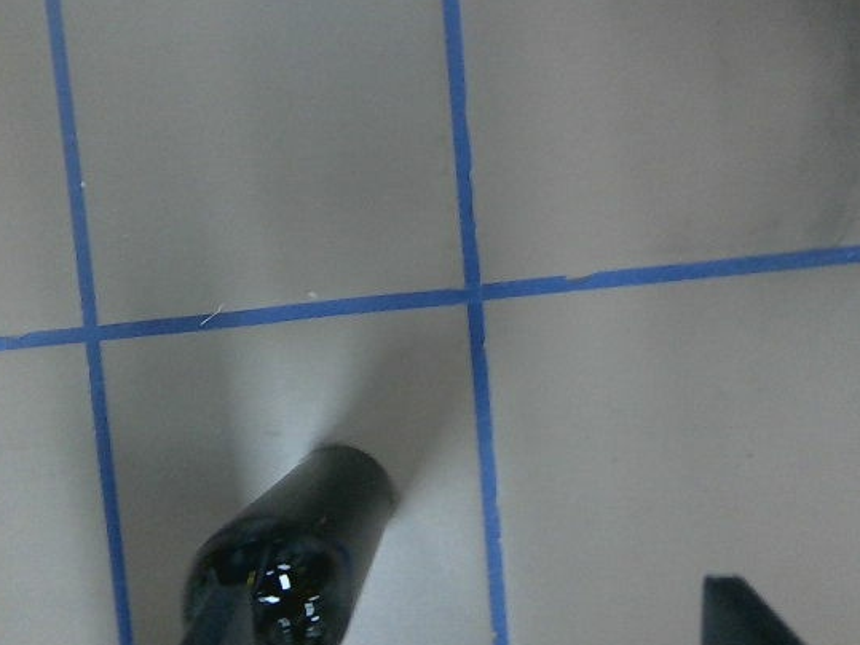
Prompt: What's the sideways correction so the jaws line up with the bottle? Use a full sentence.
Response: Measured sideways from the fingers, the position of the bottle is 6.1 cm left.

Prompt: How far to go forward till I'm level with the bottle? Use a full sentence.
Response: The approach-axis offset between the TCP and the bottle is 15.1 cm.

